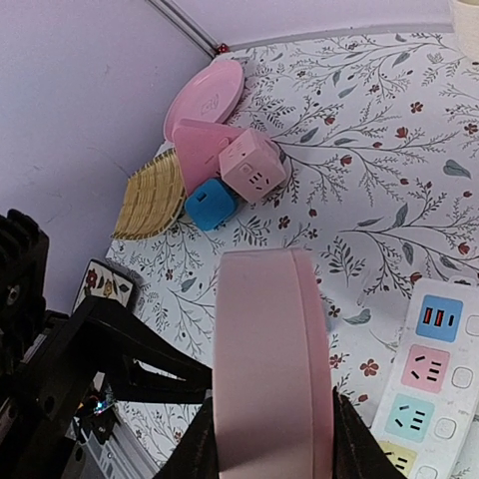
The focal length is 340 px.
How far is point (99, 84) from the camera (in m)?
0.586
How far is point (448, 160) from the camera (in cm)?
31.5
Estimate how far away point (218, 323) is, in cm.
8.2
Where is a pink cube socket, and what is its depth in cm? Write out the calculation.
Position in the image: (252, 169)
Edge pixels: (233, 141), (271, 190)
Apparent span = √((271 - 233)² + (190 - 141)²) = 62 px
Actual span ≈ 7.9 cm
Depth = focal length × actual span / apparent span = 340 × 7.9 / 62 = 43.3 cm
